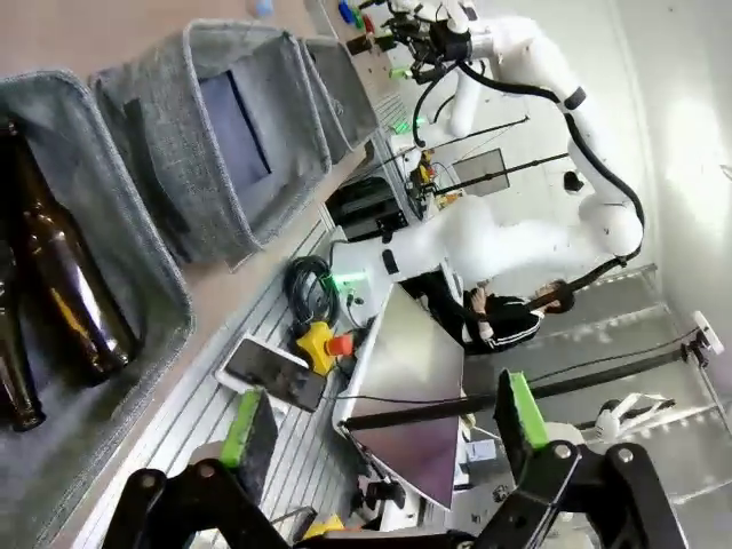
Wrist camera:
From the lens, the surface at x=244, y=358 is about 23.6 in away.
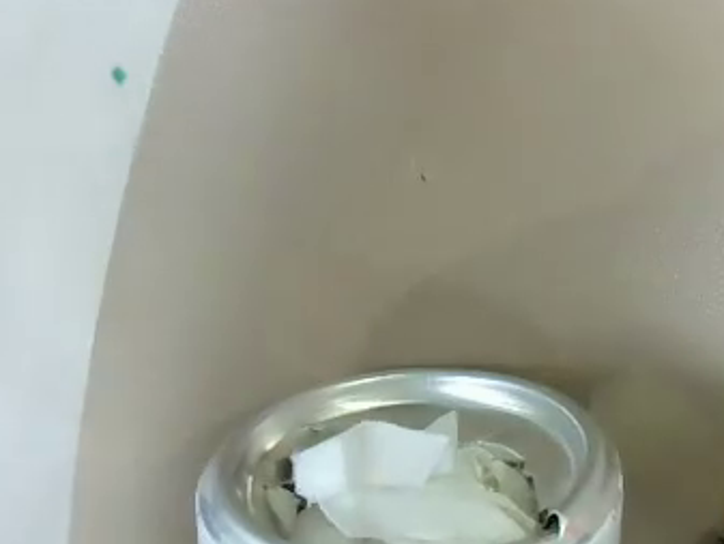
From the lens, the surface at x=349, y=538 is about 3.5 in away.
